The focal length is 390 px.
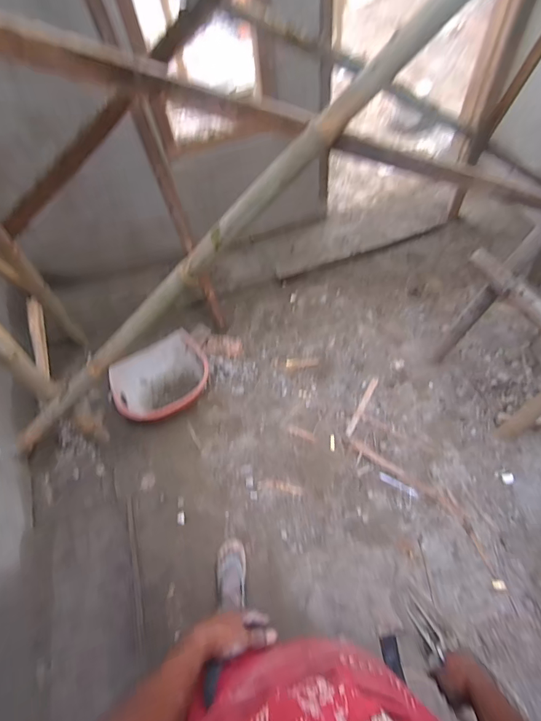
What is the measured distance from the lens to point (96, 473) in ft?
5.241

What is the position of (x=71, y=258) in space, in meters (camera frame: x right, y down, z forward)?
(-0.944, -0.481, 1.857)

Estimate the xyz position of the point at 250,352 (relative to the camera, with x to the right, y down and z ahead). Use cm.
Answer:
(-9.5, -3.6, 185.7)

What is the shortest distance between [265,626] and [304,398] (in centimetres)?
113.5

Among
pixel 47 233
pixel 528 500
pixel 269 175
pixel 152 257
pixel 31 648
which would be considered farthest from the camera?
pixel 152 257

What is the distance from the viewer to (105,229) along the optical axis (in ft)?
6.129

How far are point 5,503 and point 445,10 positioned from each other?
6.000ft

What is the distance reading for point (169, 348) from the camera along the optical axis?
1.826 meters

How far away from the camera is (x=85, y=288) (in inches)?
77.59

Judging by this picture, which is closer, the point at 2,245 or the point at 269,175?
the point at 269,175

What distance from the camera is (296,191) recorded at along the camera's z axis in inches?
76.81

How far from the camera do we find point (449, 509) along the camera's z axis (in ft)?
4.786

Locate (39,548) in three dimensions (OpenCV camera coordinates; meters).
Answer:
(-0.846, 0.688, 1.433)

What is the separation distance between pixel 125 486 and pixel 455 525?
1264mm

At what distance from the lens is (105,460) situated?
162.8 centimetres

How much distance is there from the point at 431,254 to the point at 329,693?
1.982 metres

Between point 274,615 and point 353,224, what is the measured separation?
1846 mm

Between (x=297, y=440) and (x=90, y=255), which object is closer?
(x=297, y=440)

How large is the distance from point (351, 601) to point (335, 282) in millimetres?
1370

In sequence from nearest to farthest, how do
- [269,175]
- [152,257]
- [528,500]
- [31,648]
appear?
[269,175], [31,648], [528,500], [152,257]

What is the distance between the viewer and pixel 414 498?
4.881 feet

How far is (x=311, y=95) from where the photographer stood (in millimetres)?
1609

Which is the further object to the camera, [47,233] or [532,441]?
[47,233]
